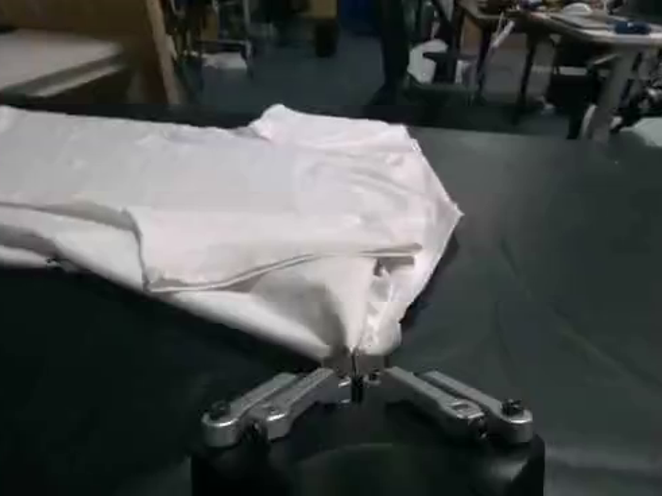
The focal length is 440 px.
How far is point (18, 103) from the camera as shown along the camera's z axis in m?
0.646

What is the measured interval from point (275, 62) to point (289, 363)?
5089 millimetres

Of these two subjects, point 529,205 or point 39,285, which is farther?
point 529,205

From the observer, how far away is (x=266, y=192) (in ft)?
1.266

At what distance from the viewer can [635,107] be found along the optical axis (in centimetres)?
164.3

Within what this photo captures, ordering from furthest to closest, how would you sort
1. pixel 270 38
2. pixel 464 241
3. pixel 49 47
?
pixel 270 38 → pixel 49 47 → pixel 464 241

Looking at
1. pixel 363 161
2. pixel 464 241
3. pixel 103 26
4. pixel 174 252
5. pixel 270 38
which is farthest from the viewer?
pixel 270 38

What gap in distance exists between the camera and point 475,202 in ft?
1.327

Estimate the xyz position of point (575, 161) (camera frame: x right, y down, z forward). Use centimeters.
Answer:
(27.4, -9.7, 49.0)

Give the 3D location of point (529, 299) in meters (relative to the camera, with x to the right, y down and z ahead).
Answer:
(0.131, 0.034, 0.290)

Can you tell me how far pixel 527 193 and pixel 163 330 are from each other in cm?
34.6

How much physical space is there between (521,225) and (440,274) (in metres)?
0.109

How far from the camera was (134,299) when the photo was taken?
288 millimetres

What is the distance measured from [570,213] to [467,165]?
4.90 inches

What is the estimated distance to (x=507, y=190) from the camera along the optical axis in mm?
427

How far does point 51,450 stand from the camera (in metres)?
0.198

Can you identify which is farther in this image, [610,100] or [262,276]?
[610,100]

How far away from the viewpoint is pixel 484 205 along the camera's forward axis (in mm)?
400

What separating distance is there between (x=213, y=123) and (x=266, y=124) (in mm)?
90

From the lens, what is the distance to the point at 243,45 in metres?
4.800

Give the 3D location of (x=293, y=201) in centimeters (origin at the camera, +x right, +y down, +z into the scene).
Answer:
(-3.1, -3.9, 36.8)

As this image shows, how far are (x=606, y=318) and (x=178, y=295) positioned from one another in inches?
10.50

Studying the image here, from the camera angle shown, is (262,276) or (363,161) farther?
(363,161)
